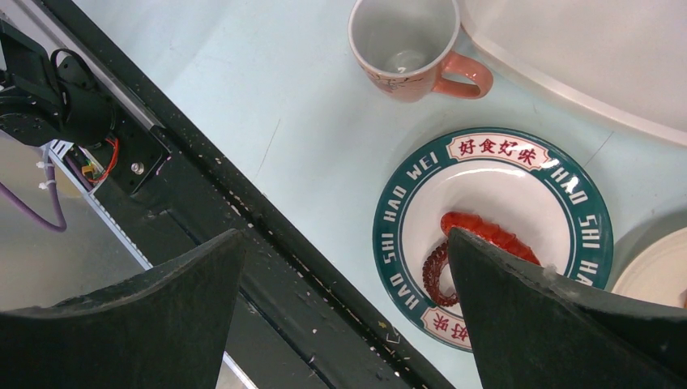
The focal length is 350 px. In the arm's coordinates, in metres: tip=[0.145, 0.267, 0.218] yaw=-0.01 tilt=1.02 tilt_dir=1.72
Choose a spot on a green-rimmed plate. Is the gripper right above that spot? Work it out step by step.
Green-rimmed plate: pixel (389, 220)
Going straight down, the gripper lands at: (393, 235)
Offset right in the picture ≈ -0.004 m
Offset up in the picture ≈ 0.015 m
Picture right, in the arm's axes = (cos(yaw), sin(yaw)) = (cos(-0.01), sin(-0.01)) = (1.000, -0.010)
Picture up, in the arm's axes = (-sin(yaw), cos(yaw)) = (0.010, 1.000)
Move = offset right · picture right + offset up · picture up = -0.004 · (1.000, -0.010) + 0.015 · (0.010, 1.000) = (-0.004, 0.015) m
New position = tip + move = (0.145, 0.267) + (-0.004, 0.015) = (0.141, 0.282) m
Length of the move = √((-0.004)² + 0.015²) = 0.016 m
Lined up (within 0.02 m)? 0.016 < 0.02, so yes
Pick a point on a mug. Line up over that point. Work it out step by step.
Mug: pixel (402, 40)
Going straight down, the gripper lands at: (393, 235)
Offset right in the picture ≈ 0.012 m
Offset up in the picture ≈ 0.184 m
Picture right, in the arm's axes = (cos(yaw), sin(yaw)) = (cos(-0.01), sin(-0.01)) = (1.000, -0.010)
Picture up, in the arm's axes = (-sin(yaw), cos(yaw)) = (0.010, 1.000)
Move = offset right · picture right + offset up · picture up = 0.012 · (1.000, -0.010) + 0.184 · (0.010, 1.000) = (0.014, 0.184) m
New position = tip + move = (0.145, 0.267) + (0.014, 0.184) = (0.159, 0.451) m
Length of the move = √(0.014² + 0.184²) = 0.185 m
Lined up already (within 0.02 m)? 0.185 ≥ 0.02, so no
